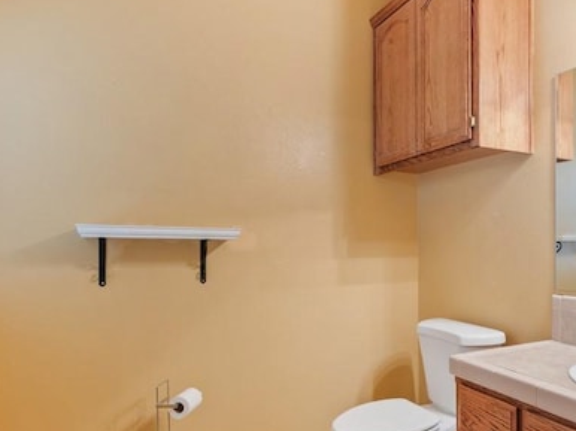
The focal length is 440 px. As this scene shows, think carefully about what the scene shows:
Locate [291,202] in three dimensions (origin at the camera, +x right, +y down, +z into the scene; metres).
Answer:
(0.03, -0.06, 2.20)

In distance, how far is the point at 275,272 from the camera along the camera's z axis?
2147 millimetres

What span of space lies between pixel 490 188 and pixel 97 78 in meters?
1.72

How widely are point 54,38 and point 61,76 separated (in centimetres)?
15

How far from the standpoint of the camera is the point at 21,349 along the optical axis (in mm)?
1808

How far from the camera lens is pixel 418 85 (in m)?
1.98

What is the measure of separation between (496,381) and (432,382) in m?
0.77

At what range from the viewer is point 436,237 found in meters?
2.27

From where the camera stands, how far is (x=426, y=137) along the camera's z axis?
1.93 m

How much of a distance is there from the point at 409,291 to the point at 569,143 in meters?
1.14

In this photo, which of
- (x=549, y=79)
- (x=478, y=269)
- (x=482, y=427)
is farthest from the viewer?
(x=478, y=269)

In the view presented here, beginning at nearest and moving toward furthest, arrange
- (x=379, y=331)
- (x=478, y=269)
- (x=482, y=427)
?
(x=482, y=427) → (x=478, y=269) → (x=379, y=331)

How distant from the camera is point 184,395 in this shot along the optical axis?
1.79m

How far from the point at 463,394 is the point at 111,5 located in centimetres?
202

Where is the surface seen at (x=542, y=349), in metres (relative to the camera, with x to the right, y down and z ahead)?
(0.90, 0.47, 1.43)

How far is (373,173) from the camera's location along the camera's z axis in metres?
2.36

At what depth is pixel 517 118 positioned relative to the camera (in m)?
1.71

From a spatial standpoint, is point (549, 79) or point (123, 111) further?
point (123, 111)

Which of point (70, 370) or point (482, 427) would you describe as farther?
point (70, 370)

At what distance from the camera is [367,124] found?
237cm

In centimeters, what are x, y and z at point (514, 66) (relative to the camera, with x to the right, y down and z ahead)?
(91, -59, 171)

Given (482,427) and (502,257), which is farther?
(502,257)

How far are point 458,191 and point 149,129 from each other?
1.44 metres
